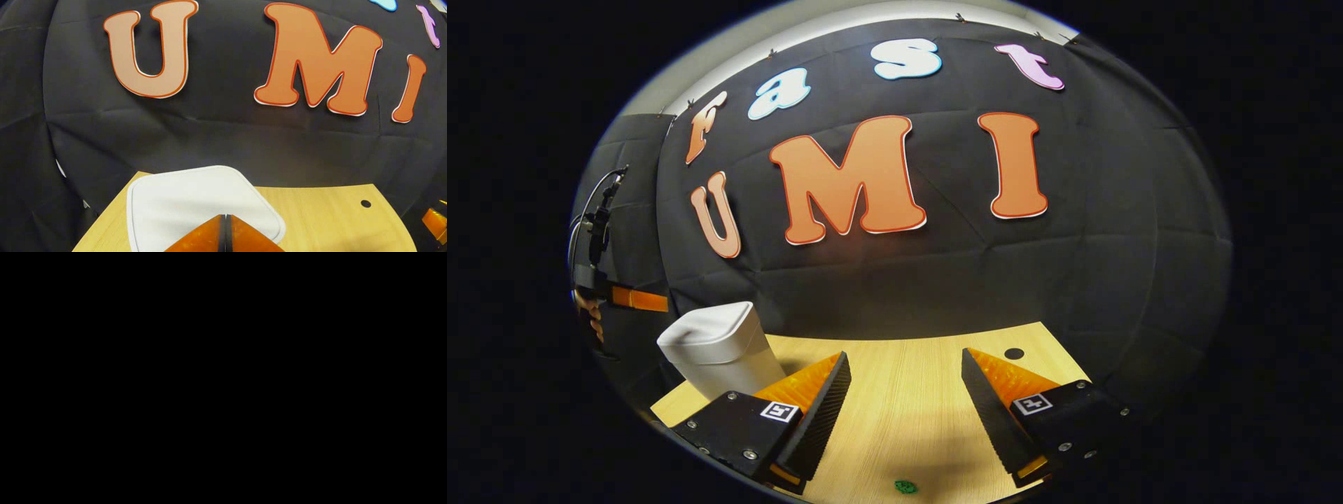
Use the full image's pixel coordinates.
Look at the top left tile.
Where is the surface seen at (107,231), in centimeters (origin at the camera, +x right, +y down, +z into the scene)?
(-37.1, 37.4, 39.5)

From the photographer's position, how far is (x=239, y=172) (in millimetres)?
350

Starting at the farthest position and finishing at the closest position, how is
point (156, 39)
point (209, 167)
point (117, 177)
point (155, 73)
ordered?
point (117, 177)
point (155, 73)
point (156, 39)
point (209, 167)

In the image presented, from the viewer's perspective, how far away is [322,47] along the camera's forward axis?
1.241ft

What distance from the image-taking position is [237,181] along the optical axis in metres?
0.326

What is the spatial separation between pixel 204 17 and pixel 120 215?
2.384ft

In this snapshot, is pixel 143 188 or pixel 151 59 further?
pixel 151 59

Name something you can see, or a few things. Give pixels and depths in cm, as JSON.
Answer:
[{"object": "wooden desk", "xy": [331, 218], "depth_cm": 50.7}]

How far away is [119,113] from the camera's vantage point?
21.49 inches

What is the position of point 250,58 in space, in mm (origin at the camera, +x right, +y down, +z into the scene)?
(68, -191, 421)

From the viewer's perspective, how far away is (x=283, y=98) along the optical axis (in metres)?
0.467

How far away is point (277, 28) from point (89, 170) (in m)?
0.914

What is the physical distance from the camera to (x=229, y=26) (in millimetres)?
383

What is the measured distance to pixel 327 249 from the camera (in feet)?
1.229

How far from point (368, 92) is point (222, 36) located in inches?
18.53

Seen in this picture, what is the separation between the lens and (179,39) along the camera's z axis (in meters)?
0.395

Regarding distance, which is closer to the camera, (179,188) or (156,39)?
(179,188)

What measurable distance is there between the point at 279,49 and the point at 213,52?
0.538 feet
